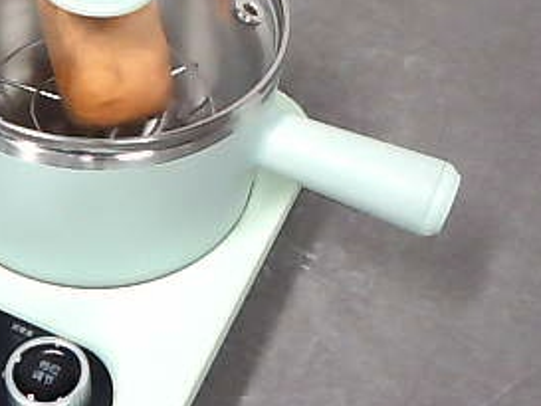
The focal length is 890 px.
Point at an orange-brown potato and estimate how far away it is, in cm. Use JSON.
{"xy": [113, 64], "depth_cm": 36.6}
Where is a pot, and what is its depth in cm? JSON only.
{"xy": [68, 204], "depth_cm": 34.5}
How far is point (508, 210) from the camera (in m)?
0.506
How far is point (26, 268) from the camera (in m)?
0.387
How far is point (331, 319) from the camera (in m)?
0.454
